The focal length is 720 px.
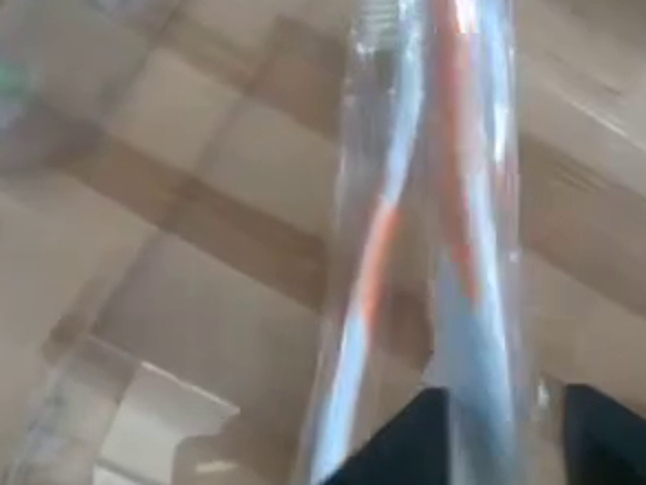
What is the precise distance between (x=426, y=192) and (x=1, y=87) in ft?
0.376

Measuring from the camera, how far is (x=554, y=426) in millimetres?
181

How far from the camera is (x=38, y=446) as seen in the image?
0.190 metres

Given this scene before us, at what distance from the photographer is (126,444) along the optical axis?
7.46 inches

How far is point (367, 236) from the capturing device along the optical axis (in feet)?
0.644

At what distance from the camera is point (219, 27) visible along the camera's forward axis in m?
0.212

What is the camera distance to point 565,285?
190mm

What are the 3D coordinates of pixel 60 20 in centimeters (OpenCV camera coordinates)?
(-6.9, -5.9, 21.1)

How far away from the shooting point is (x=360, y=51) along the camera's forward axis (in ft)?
0.681

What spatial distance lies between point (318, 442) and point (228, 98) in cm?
9.7

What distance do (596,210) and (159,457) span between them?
0.135m

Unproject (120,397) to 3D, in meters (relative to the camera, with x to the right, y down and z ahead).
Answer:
(-0.051, 0.040, 0.192)

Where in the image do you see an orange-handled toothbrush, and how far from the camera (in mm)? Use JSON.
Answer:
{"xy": [446, 223], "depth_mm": 186}

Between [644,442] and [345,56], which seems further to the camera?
[345,56]

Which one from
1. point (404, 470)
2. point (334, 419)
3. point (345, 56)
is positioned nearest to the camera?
point (404, 470)

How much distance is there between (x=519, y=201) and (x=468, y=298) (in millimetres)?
38

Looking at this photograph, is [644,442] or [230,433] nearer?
[644,442]

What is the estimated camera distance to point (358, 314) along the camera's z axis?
0.190 meters
